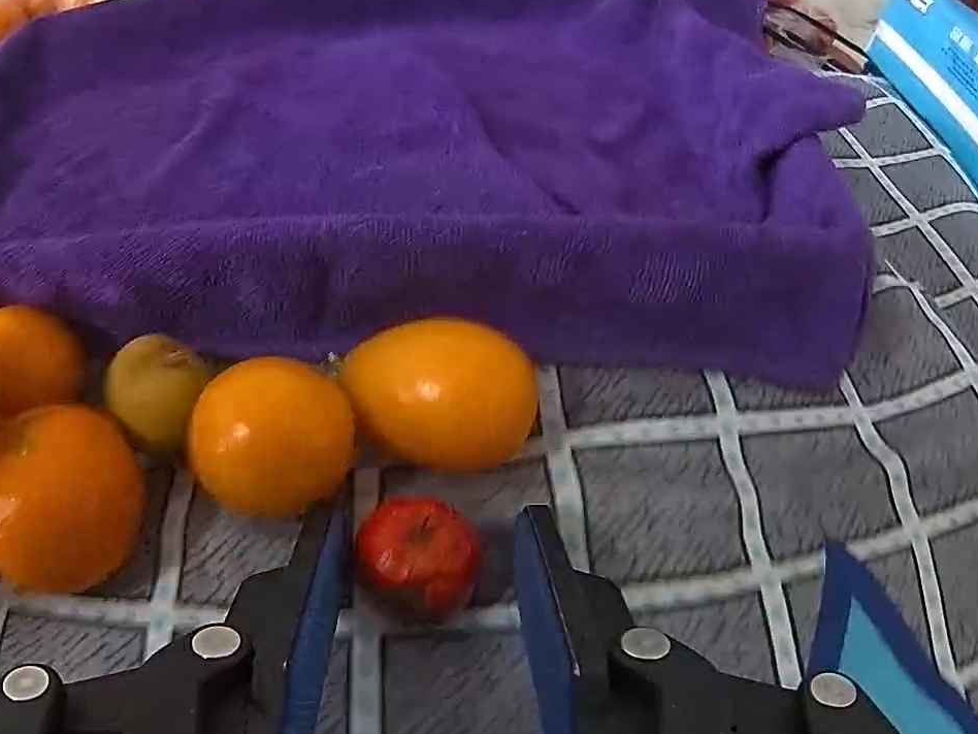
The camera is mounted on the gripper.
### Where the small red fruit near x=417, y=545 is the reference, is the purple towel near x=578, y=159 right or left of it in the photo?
right

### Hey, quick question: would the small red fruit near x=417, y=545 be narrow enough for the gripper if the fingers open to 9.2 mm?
no

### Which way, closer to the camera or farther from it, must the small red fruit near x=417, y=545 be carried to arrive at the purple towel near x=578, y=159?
farther

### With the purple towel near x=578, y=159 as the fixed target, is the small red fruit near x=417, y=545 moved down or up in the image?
up

